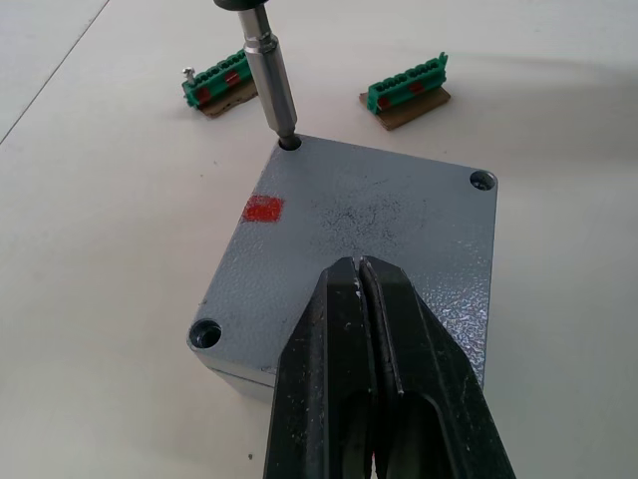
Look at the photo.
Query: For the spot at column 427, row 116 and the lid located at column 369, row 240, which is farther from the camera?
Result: the spot at column 427, row 116
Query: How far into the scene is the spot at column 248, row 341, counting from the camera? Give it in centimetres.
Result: 9.2cm
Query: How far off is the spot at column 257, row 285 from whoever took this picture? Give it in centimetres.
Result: 10.1cm
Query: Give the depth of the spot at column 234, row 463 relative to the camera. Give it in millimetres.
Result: 121mm
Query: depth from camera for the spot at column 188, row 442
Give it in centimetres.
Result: 12.4cm
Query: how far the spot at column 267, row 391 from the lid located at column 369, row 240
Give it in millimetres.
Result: 52mm
